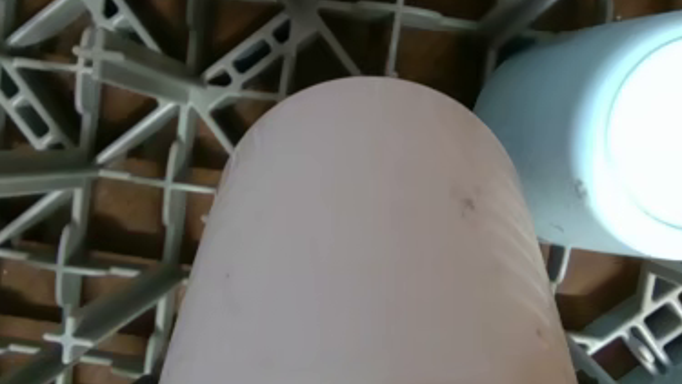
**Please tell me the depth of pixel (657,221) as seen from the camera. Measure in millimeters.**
I'd estimate 131 mm.

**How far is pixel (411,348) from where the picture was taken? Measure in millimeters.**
71 mm.

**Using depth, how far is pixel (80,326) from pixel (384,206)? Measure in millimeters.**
About 108 mm apart.

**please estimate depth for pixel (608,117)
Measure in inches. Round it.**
I'd estimate 5 in.

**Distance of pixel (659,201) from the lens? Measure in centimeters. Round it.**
13 cm.

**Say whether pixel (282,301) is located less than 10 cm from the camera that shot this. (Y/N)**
Y

